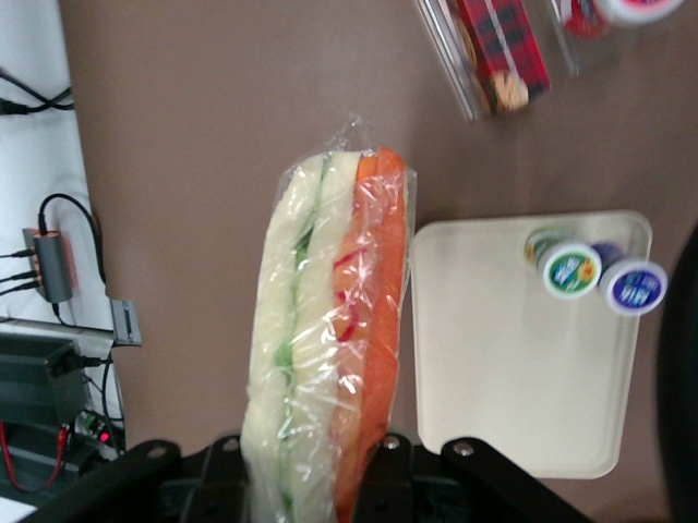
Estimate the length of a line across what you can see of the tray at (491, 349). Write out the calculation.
Physical size ≈ 27.1 cm
Opposite edges: (414, 344), (635, 344)
Size in the image = 635 − 414 = 221 px
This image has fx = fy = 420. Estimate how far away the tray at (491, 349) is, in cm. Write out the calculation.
Distance from the camera = focal length × physical size / size in the image = 420 × 27.1 / 221 = 51.5 cm
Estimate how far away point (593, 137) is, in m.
0.441
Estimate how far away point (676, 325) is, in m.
0.499
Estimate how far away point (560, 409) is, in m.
0.557
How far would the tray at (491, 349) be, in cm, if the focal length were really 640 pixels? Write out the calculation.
Distance from the camera = focal length × physical size / size in the image = 640 × 27.1 / 221 = 78.5 cm
